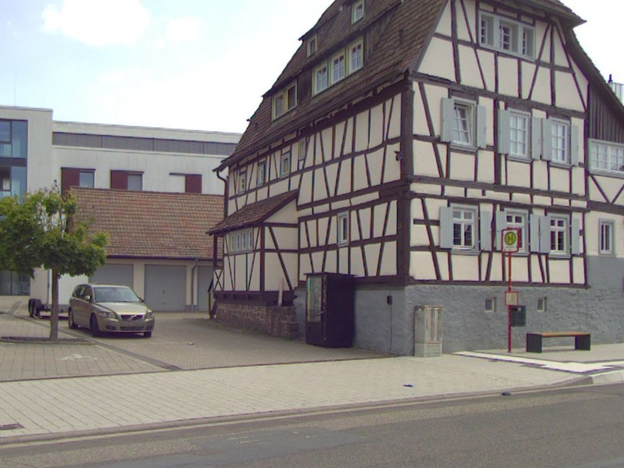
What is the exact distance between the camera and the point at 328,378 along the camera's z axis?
11.5 meters

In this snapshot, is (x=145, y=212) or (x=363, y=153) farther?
(x=145, y=212)

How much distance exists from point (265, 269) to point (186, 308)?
7633 mm

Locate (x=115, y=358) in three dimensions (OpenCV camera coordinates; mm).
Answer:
(-3738, 2266, 12038)

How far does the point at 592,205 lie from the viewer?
70.8ft

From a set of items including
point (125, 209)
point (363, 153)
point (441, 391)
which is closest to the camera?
point (441, 391)

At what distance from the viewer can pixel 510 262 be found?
1907cm

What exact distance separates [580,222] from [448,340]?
6.44 metres

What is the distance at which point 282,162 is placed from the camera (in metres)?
22.7

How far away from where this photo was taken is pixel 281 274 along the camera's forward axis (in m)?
21.2

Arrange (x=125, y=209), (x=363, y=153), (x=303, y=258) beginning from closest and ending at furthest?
(x=363, y=153) < (x=303, y=258) < (x=125, y=209)

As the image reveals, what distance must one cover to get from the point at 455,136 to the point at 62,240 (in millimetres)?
10146

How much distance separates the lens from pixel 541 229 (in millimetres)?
19948

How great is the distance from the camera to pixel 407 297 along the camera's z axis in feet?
54.6

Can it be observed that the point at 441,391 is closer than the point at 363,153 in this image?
Yes

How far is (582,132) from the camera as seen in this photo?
21521 mm

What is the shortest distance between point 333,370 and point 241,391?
2.97 metres

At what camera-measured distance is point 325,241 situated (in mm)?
19844

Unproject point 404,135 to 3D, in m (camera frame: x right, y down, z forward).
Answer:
(2.11, -2.26, 16.72)

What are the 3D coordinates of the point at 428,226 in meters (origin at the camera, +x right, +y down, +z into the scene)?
(2.79, -0.15, 17.20)

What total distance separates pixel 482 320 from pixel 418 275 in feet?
8.77

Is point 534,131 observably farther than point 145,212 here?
No

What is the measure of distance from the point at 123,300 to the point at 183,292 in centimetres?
1511
